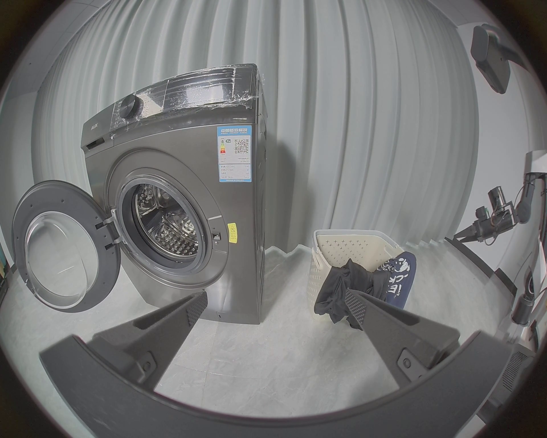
**For point (352, 131) and point (242, 192), whose distance to the camera is larger? Answer in a sentence.**
Of point (352, 131) and point (242, 192), the more remote from the camera is point (352, 131).

**Going by depth from the camera, is point (301, 273) the nearer one relative to point (292, 338)?**
nope

**Between point (242, 192) and point (397, 135), how far is it? Answer in a sentence.**
A string stretched from point (397, 135) to point (242, 192) would measure 102.9cm.

**Tell me how far into the scene point (381, 181) sits, measured from the camera. Answer in a sentence.**
The depth of point (381, 181) is 81.8cm.

